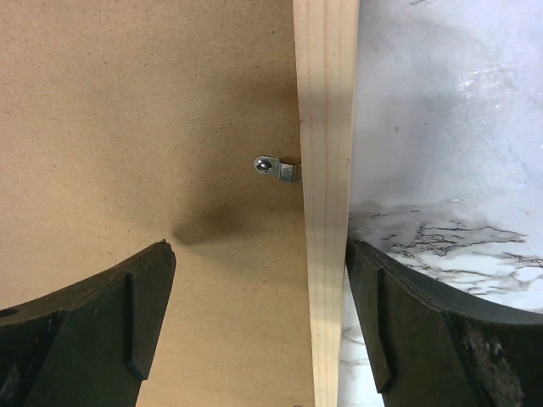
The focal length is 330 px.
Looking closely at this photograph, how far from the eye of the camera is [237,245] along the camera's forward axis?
161mm

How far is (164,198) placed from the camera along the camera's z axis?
15.2cm

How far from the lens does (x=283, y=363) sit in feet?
0.73

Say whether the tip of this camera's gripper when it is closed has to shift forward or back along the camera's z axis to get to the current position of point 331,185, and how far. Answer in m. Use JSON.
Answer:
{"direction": "back", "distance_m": 0.029}

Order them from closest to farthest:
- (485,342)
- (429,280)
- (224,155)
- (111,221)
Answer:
(485,342), (429,280), (224,155), (111,221)

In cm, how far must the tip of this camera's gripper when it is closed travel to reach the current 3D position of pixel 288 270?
2.4

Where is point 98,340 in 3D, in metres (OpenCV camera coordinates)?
(-0.046, 0.035, 0.086)

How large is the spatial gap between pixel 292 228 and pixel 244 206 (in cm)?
2.3

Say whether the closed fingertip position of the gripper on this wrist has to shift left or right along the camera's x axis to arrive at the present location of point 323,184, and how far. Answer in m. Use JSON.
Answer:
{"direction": "right", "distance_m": 0.024}

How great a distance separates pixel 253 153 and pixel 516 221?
0.10m

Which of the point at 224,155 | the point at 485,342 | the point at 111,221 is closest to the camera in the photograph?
the point at 485,342

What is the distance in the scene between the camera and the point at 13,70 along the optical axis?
129 millimetres

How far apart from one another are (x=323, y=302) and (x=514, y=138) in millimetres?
101

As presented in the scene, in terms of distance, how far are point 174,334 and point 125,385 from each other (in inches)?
5.14

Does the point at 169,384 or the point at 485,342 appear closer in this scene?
the point at 485,342

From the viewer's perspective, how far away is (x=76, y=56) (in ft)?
0.40

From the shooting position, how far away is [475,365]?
0.191 ft

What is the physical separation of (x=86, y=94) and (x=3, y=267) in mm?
158

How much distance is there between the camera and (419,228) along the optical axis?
0.14 m

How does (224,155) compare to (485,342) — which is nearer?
(485,342)

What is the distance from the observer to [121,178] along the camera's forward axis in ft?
0.49

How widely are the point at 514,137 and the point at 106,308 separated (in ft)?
0.44

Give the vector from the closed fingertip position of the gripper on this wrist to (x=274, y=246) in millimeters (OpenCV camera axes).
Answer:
(6, 0, 7)

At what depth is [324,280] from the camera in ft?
0.49

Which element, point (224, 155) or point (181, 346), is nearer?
point (224, 155)

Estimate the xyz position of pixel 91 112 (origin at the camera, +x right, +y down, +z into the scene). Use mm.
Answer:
(-74, -38, 133)

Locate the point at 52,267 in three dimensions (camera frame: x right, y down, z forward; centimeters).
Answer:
(-13.7, 3.8, 20.4)
